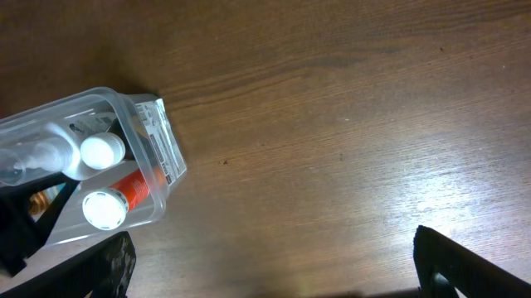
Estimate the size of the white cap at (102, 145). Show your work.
True span ≈ 3.1 cm
Edges: (102, 132), (102, 169)
Apparent span = 169 - 132 = 37 px
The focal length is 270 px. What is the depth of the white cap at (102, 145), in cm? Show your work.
Distance = focal length × true span / apparent span = 270 × 3.1 / 37 = 22.6 cm
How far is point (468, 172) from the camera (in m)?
0.310
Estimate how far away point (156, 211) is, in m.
0.252
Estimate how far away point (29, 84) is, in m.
0.340
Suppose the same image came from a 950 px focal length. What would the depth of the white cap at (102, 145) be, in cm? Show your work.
Distance = focal length × true span / apparent span = 950 × 3.1 / 37 = 79.6 cm
